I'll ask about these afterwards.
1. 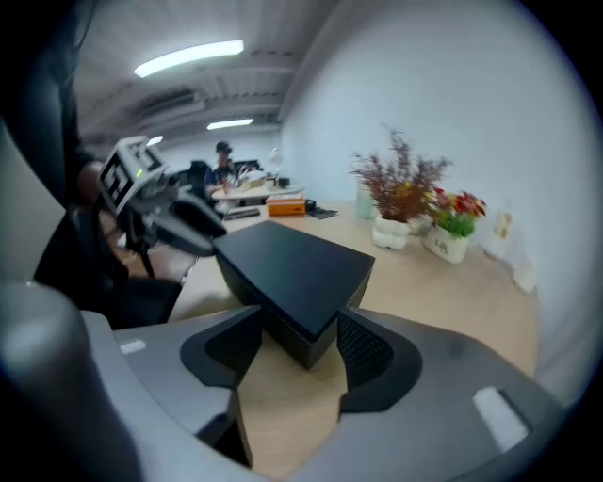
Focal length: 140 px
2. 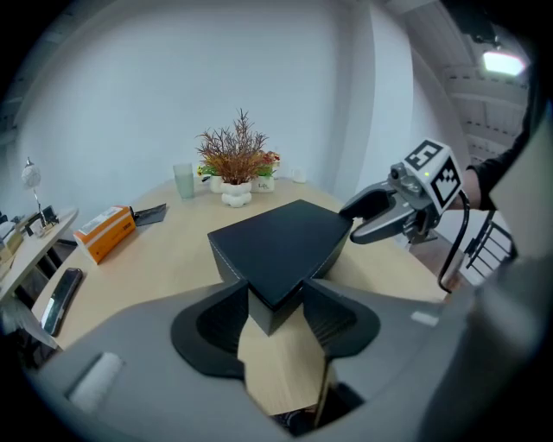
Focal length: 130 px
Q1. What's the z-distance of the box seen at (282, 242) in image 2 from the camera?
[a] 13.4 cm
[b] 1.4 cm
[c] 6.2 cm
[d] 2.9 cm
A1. a

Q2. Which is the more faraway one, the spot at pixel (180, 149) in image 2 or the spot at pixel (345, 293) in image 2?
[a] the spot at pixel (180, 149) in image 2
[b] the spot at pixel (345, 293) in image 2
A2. a

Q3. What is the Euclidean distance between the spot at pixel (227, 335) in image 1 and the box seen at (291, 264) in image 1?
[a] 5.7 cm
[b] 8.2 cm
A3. b

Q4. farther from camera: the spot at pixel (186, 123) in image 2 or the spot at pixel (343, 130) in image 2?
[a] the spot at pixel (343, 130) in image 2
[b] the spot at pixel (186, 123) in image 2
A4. a

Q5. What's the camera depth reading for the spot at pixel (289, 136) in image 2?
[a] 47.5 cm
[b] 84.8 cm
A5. b

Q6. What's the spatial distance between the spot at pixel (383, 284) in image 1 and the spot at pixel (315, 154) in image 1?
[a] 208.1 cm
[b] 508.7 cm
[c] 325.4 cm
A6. a

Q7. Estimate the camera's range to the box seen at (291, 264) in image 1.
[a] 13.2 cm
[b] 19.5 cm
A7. a

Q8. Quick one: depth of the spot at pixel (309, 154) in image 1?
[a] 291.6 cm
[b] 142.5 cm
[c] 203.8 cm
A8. c

